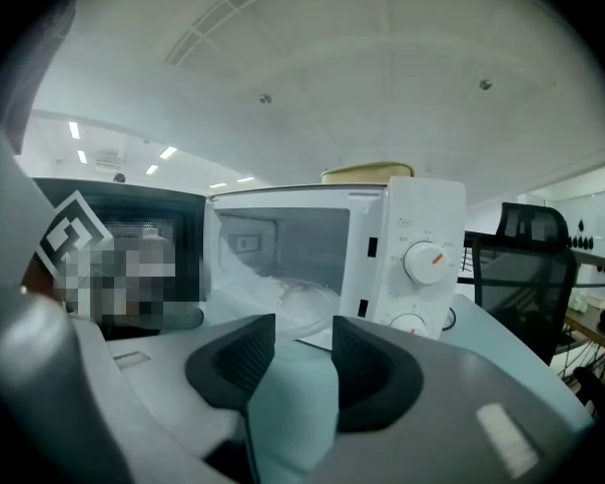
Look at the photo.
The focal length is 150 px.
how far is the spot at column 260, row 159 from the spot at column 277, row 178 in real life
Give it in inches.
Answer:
33.6
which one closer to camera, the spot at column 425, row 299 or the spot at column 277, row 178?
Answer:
spot at column 425, row 299
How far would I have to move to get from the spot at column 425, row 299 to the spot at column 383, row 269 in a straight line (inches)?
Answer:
2.3
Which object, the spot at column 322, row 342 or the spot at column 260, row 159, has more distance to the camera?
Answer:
spot at column 260, row 159
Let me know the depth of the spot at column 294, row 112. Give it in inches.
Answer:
97.2
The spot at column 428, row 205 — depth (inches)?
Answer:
5.0
